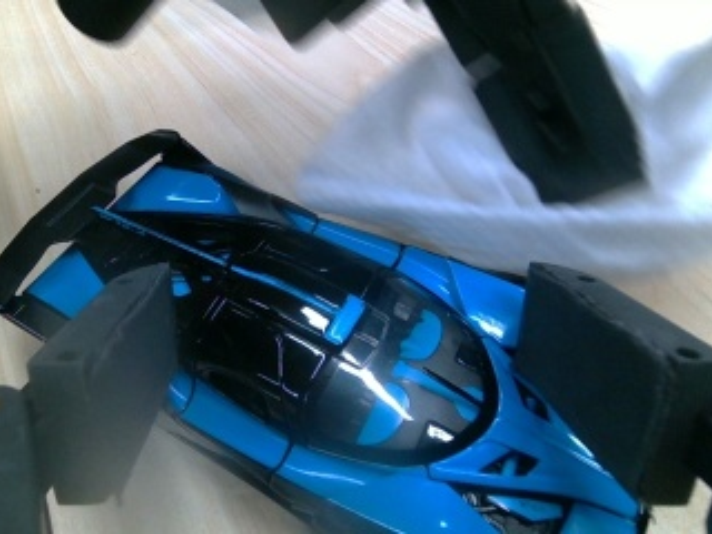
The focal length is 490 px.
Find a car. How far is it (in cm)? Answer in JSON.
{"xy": [348, 392], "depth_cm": 9.5}
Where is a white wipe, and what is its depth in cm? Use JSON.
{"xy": [410, 172], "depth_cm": 12.3}
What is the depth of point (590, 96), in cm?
9.2
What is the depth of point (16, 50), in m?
0.26
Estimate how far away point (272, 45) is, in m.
0.24
